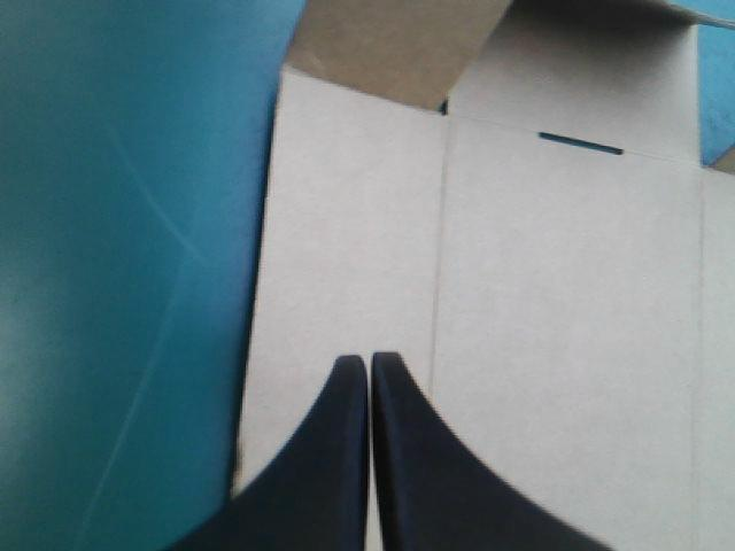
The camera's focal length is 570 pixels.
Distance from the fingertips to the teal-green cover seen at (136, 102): 23.9 centimetres.
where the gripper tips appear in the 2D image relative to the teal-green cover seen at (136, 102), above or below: Below.
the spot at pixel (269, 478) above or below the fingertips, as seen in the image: Below.
